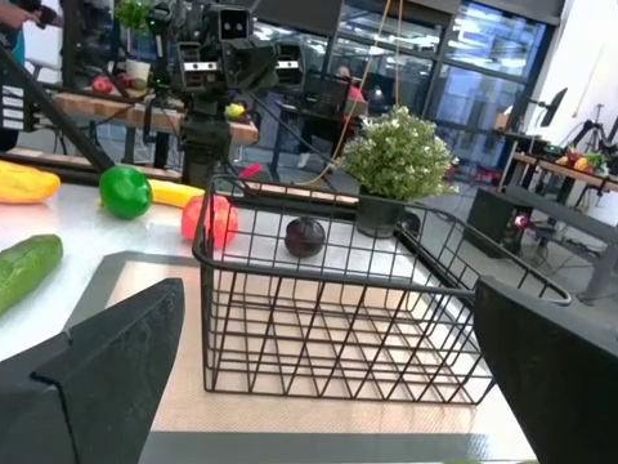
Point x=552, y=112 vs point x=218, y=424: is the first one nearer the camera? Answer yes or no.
No
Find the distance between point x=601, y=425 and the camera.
6.9 cm
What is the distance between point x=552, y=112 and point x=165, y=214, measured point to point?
445.8 cm
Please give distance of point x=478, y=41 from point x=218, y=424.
558.4 cm
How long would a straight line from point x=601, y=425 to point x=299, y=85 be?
58.6 cm
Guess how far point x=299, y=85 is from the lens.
60.0 cm
